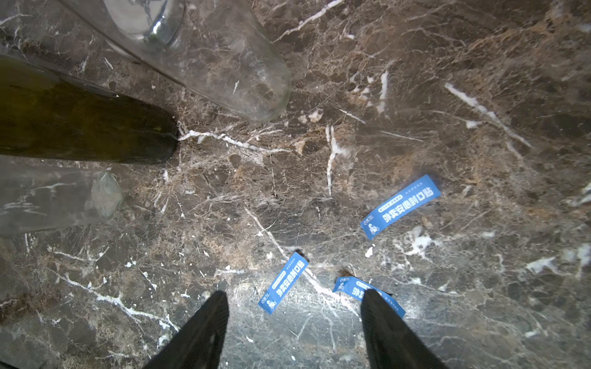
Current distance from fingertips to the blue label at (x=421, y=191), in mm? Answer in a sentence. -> The blue label at (x=421, y=191) is located 158 mm from the end effector's fingertips.
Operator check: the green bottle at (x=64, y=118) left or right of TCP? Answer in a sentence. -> Aligning the TCP with the green bottle at (x=64, y=118) requires a shift to the left.
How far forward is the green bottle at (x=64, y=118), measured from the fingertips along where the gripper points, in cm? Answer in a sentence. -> The along-axis distance from the fingertips to the green bottle at (x=64, y=118) works out to 11.5 cm.
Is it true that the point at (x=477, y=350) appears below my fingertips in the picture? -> Yes.
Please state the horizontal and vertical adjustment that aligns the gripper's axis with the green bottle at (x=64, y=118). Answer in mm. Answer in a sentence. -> To center the green bottle at (x=64, y=118) on the tool axis, the gripper moves 196 mm left and 56 mm up.
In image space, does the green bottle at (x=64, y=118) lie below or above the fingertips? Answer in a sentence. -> In the 2D image, the green bottle at (x=64, y=118) is above the fingertips.
